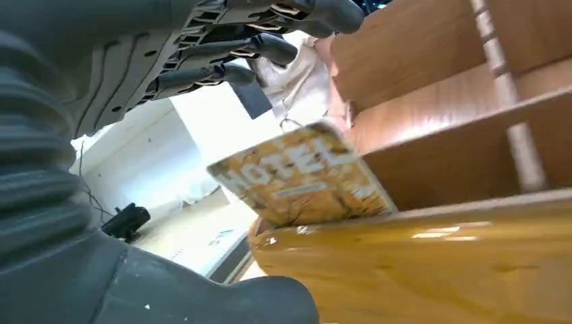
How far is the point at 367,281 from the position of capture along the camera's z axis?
0.10 m

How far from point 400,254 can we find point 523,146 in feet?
0.15

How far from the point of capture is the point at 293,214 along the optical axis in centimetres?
11.1

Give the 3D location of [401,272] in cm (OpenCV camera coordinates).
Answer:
(3.4, 3.3, 9.0)

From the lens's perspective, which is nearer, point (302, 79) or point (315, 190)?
point (315, 190)

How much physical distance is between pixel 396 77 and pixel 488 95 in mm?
64

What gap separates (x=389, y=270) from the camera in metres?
0.09

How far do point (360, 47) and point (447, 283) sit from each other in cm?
17.3

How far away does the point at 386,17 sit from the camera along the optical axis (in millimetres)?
193

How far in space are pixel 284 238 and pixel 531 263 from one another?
0.247 feet

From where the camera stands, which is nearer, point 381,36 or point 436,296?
point 436,296

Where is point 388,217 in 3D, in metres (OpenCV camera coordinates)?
(0.029, 0.016, 0.090)

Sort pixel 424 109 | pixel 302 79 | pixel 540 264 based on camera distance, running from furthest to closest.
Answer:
pixel 302 79
pixel 424 109
pixel 540 264

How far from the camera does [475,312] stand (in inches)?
3.31

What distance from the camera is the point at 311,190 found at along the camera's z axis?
0.10m

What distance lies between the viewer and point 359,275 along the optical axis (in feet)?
0.33

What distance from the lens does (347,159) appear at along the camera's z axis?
0.264ft

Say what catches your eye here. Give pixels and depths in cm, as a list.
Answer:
- hotel card (304, 177): 9.3 cm
